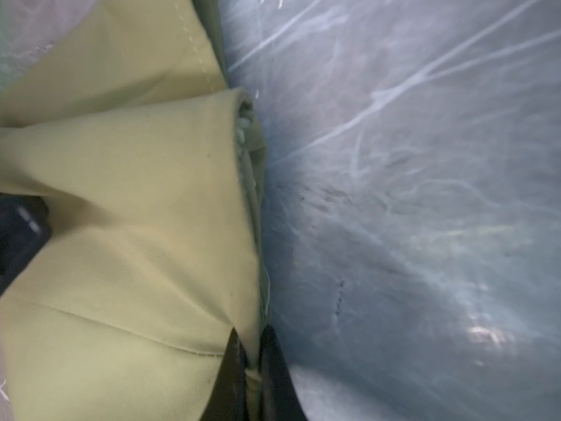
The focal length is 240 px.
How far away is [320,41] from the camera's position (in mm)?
78

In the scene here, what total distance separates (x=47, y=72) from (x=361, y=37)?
0.515 feet

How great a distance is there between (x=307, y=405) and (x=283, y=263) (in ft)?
0.182

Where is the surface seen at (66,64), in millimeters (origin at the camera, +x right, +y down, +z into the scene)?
(-108, -69, 105)

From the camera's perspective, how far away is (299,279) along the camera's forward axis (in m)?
0.093

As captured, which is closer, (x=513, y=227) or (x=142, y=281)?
(x=513, y=227)

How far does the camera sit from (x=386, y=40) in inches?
2.88

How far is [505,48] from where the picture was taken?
67 mm

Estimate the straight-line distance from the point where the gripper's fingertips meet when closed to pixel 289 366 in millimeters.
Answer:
20

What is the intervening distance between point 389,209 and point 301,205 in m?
0.028

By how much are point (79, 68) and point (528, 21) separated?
0.163 m

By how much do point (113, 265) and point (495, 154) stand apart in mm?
140

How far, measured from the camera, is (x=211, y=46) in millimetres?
84

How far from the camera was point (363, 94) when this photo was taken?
0.253ft

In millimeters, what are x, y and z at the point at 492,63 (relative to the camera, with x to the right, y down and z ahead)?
(55, -36, 68)

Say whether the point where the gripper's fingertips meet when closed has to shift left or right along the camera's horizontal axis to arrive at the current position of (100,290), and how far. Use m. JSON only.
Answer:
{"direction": "left", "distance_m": 0.072}

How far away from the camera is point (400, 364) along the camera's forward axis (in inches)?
3.38

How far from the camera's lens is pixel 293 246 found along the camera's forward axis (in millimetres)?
91

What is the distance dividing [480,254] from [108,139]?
4.84 inches

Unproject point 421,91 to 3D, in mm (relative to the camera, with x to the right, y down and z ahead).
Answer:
(40, -33, 73)

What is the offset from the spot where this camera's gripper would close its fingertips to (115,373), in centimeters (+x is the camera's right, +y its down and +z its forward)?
(-6.8, 2.6, 1.3)

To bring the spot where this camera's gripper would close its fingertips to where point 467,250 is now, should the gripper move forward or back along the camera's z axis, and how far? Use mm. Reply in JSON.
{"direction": "back", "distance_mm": 19}

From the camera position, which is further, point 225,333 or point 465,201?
point 225,333

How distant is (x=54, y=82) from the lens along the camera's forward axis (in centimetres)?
11.0

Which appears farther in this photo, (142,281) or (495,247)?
(142,281)
